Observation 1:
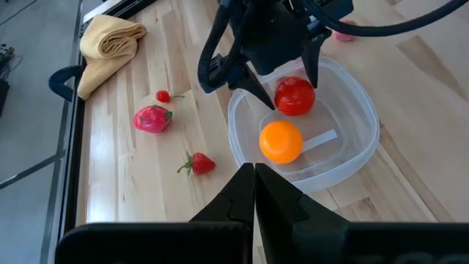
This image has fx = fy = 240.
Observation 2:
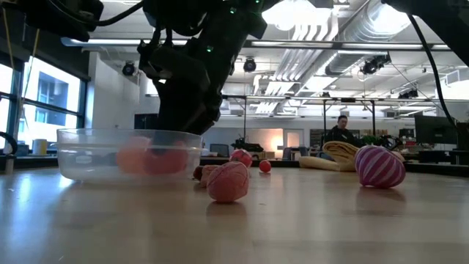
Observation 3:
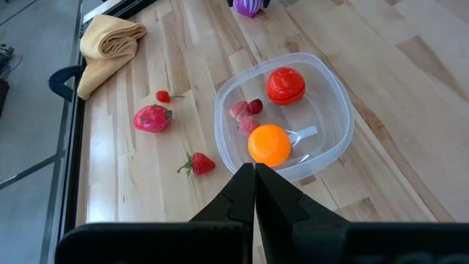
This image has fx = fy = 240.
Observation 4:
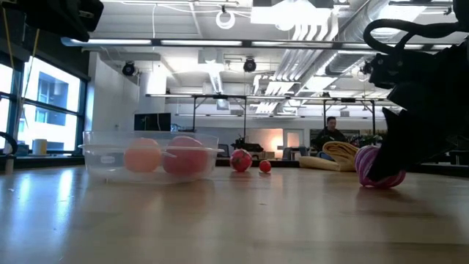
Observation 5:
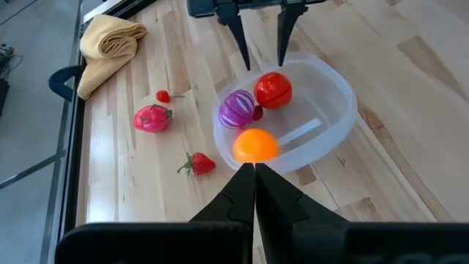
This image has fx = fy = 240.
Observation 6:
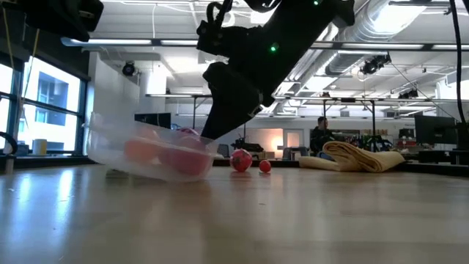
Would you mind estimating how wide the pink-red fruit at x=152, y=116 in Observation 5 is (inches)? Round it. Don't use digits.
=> two inches
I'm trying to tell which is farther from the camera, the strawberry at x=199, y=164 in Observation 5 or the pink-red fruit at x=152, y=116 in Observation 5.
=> the pink-red fruit
